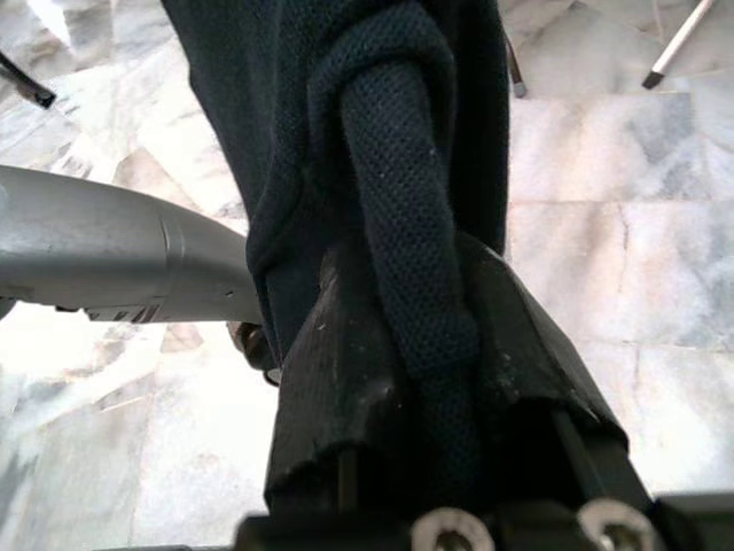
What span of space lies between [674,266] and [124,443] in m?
1.036

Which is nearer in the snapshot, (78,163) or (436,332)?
(436,332)

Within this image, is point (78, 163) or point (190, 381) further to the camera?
point (78, 163)

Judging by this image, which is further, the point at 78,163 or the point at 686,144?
the point at 78,163

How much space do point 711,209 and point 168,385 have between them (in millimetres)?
1041

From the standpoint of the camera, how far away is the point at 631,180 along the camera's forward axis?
845 mm

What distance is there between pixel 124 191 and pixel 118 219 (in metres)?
0.030

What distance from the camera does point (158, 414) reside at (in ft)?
2.862

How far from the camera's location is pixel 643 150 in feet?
2.829

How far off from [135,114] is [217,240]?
1134 millimetres

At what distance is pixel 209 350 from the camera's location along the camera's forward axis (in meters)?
0.903

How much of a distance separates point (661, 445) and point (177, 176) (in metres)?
1.128

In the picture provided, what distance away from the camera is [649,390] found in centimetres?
70.5

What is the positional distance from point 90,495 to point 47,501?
90 mm

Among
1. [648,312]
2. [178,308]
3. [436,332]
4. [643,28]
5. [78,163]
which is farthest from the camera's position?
[78,163]

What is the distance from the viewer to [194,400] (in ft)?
2.836

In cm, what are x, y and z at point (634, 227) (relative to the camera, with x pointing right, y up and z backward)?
(47.3, 7.7, -80.9)

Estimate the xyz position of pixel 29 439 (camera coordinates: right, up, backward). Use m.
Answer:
(-0.680, -0.337, -0.920)

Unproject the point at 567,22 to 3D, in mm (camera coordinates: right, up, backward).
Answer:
(453, 565, -1037)

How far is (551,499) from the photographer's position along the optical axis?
62 mm

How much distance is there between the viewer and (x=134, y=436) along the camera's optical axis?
0.867 meters

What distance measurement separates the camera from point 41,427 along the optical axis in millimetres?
924

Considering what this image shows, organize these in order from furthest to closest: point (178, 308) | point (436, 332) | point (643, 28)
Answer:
point (643, 28) → point (178, 308) → point (436, 332)
